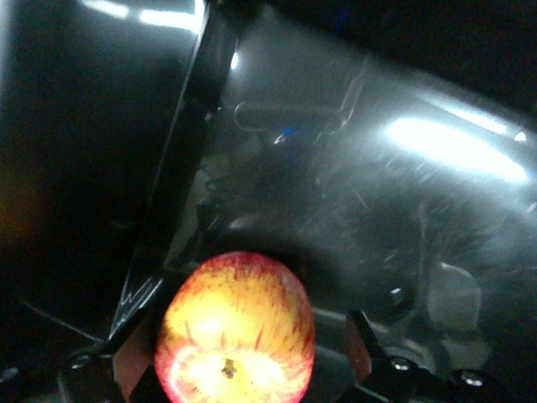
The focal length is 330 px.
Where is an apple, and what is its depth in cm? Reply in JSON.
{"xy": [239, 327], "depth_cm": 13.0}
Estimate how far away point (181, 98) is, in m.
0.167
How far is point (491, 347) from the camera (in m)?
0.190
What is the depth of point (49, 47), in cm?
10.8
